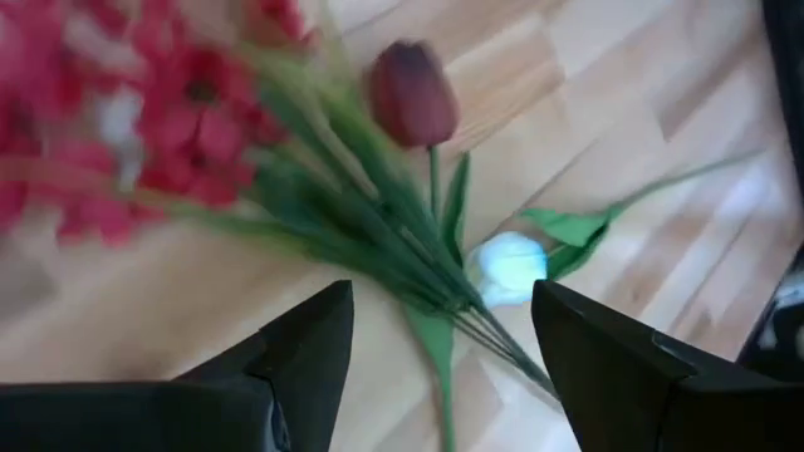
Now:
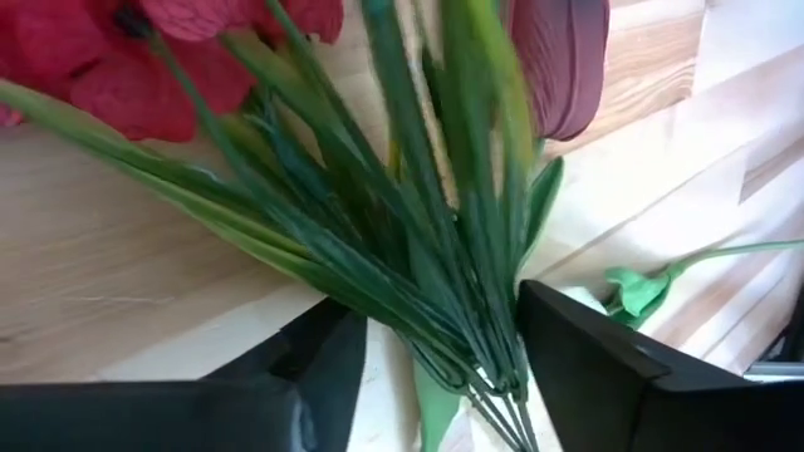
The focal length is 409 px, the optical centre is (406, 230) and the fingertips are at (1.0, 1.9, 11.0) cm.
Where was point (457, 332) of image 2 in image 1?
[417, 277]
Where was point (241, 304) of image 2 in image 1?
[286, 289]
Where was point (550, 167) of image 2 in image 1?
[461, 161]
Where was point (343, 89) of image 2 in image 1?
[298, 156]
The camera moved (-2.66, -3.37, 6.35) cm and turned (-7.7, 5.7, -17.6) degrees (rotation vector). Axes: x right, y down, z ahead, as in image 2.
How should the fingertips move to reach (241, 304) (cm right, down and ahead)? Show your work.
Same point in image 1: (286, 289)
Lens distortion: small
With the camera's turn undone = (286, 289) rotated by (7.7, -5.7, 17.6) degrees = (237, 189)
Disparity in y = 189 − 304 = -115 px
Pixels from centre = 189 − 230 = -41 px
Depth = (focal length × move down − pixels from centre × move ahead) ÷ disparity = (409 × (-3.37) − (-41) × 6.35) ÷ (-115) = (-1378.33 − (-260.35)) ÷ (-115) = -1117.98 ÷ (-115) = 9.7 cm
Right of the camera = (x − centre x) × depth ÷ focal length = (241 − 406) × 9.7 ÷ 409 = -3.9 cm
Down from the camera = (y − centre y) × depth ÷ focal length = (304 − 230) × 9.7 ÷ 409 = 1.8 cm
From the fingertips = (right, down, depth) − fingertips = (-3.9, 1.8, 9.7) − (1.0, 1.9, 11.0) = (-4.9, -0.1, -1.3) cm
Between the fingers? maybe
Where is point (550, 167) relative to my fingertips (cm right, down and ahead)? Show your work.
Same point in image 1: (461, 161)
Lens distortion: small
With the camera's turn undone = (461, 161) rotated by (7.7, -5.7, 17.6) degrees = (449, 119)
Disparity in x = 449 − 550 = -101 px
Pixels from centre = 449 − 406 = 43 px
Depth = (focal length × move right − pixels from centre × move ahead) ÷ disparity = (409 × (-2.66) − 43 × 6.35) ÷ (-101) = (-1087.94 − 273.05) ÷ (-101) = -1360.99 ÷ (-101) = 13.5 cm
Right of the camera = (x − centre x) × depth ÷ focal length = (550 − 406) × 13.5 ÷ 409 = 4.8 cm
Down from the camera = (y − centre y) × depth ÷ focal length = (167 − 230) × 13.5 ÷ 409 = -2.1 cm
From the fingertips = (right, down, depth) − fingertips = (4.8, -2.1, 13.5) − (1.0, 1.9, 11.0) = (3.8, -4.0, 2.5) cm
Between the fingers? no
